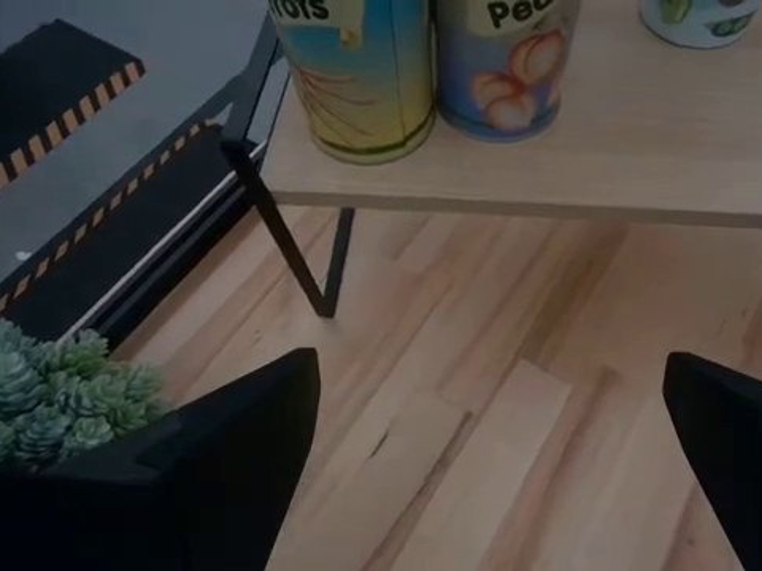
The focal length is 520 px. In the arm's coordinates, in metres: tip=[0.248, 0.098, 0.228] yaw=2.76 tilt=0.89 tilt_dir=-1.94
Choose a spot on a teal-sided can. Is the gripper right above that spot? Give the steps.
Teal-sided can: at (502, 37)
Where the gripper would land: (481, 520)
Gap right in the picture ≈ 0.007 m
Gap up in the picture ≈ 0.156 m
Picture right, in the arm's axes = (cos(yaw), sin(yaw)) = (cos(2.76), sin(2.76)) = (-0.928, 0.372)
Picture up, in the arm's axes = (-sin(yaw), cos(yaw)) = (-0.372, -0.928)
Move = gap right * picture right + gap up * picture up = 0.007 * (-0.928, 0.372) + 0.156 * (-0.372, -0.928) = (-0.065, -0.142) m
New position = tip + move = (0.248, 0.098) + (-0.065, -0.142) = (0.183, -0.044) m
Length of the move = sqrt((-0.065)^2 + (-0.142)^2) = 0.156 m
Lined up (within 0.02 m)? 0.156 >= 0.02, so no
